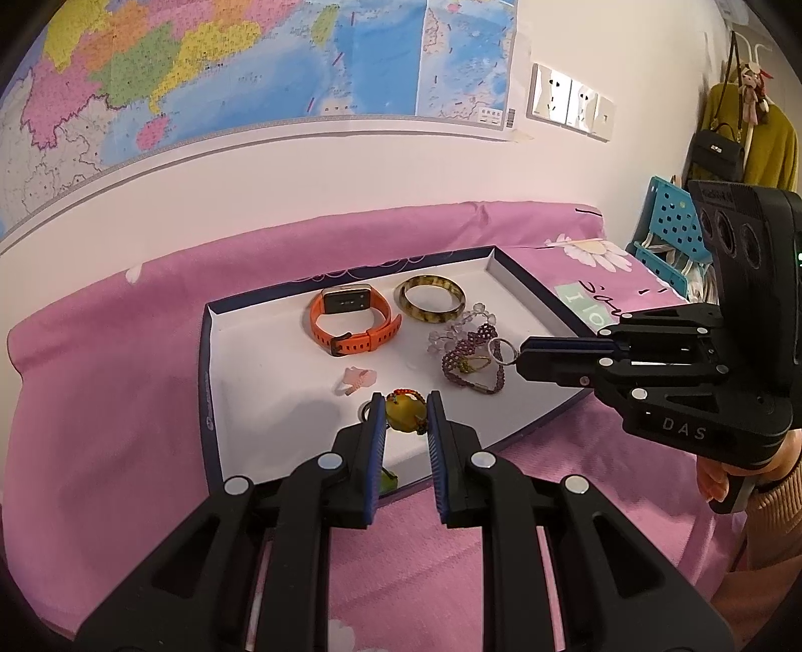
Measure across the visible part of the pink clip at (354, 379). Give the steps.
Physical size ≈ 2.5 cm
Endpoints: (342, 382), (376, 374)
Size in the image = √((376 - 342)² + (382 - 374)²) = 35 px
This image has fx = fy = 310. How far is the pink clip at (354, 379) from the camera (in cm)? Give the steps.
Depth = focal length · physical size / size in the image = 310 · 2.5 / 35 = 22.1 cm
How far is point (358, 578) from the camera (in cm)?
11.9
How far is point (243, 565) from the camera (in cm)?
4.6
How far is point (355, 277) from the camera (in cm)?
27.2
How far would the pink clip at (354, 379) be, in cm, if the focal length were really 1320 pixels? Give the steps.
Depth = focal length · physical size / size in the image = 1320 · 2.5 / 35 = 94.3 cm
